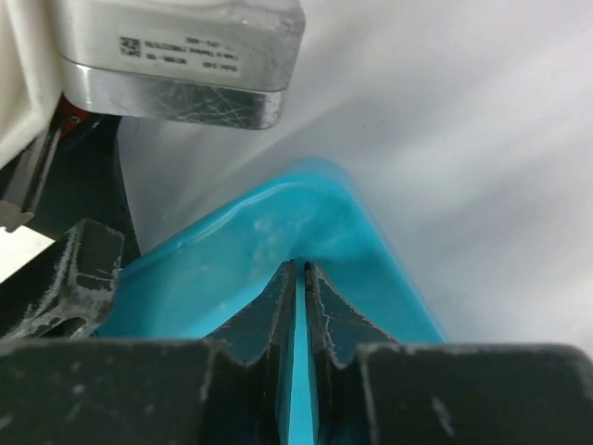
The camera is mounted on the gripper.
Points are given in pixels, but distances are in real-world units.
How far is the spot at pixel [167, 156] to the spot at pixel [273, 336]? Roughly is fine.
6 inches
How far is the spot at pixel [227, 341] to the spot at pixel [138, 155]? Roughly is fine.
6 inches
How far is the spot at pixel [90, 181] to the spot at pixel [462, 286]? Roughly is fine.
7 inches
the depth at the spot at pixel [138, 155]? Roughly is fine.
8 inches
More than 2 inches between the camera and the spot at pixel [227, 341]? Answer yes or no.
Yes
